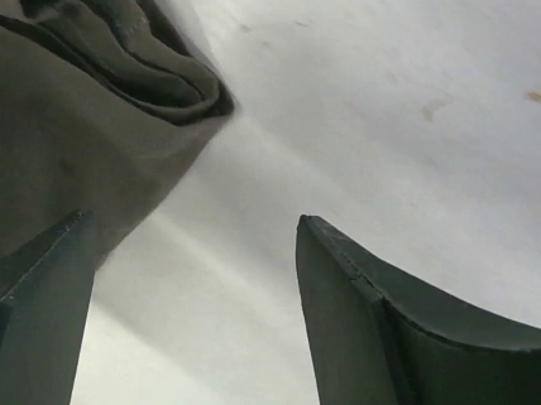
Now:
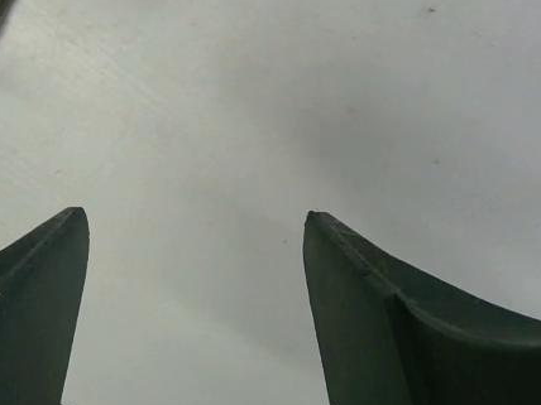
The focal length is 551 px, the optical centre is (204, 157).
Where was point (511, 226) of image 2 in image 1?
out of view
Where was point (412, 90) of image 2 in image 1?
hidden
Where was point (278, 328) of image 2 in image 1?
out of view
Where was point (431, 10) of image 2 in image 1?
out of view
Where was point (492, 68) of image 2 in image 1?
out of view
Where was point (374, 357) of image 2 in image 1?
on the gripper
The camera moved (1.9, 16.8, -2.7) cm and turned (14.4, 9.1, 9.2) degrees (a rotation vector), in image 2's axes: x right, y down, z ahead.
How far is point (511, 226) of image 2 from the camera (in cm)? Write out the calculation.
Same point in image 1: out of view, so can't triangulate
Depth ≈ 25.8 cm
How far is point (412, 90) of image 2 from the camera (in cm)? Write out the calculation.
Same point in image 1: hidden, so can't triangulate
Depth ≈ 24.3 cm
